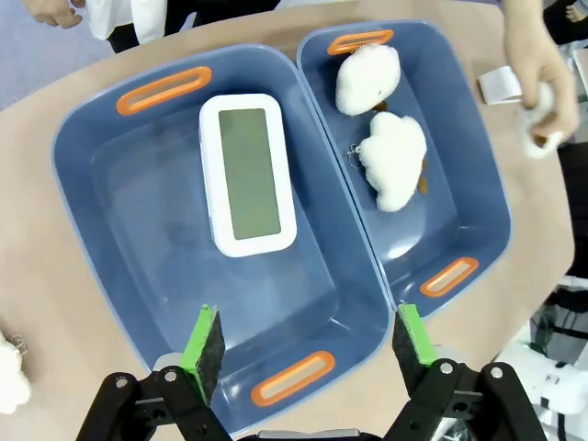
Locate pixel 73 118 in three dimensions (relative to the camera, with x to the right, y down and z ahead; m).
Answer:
(-0.160, -0.078, 0.197)

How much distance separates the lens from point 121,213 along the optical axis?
269mm

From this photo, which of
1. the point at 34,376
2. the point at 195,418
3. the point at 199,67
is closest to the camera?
the point at 195,418

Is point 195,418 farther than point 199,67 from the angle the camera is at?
No

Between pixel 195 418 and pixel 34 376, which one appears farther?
pixel 34 376

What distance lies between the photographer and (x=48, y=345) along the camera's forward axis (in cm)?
25.7

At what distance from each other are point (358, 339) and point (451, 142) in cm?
24.7

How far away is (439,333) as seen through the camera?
0.361 metres

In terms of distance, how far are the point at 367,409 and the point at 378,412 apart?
1.6 centimetres

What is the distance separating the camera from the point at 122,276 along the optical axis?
25.0 centimetres

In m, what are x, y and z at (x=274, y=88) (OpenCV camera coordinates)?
(-0.016, -0.116, 0.266)

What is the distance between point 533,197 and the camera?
0.398 meters

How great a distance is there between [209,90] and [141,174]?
0.095m

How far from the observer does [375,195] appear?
0.352 m

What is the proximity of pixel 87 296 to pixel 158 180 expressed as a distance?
13.0 centimetres

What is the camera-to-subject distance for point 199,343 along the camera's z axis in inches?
4.51

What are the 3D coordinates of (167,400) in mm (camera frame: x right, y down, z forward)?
(-38, 52, 85)

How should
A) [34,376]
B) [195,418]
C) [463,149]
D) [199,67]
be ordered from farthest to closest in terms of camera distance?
[463,149] > [34,376] > [199,67] > [195,418]

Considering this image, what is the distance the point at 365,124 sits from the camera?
34.5 centimetres

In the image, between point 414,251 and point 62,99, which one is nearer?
point 62,99

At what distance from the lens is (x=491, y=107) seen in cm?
37.7

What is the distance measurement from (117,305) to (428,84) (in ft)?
1.260

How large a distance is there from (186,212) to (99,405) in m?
0.220
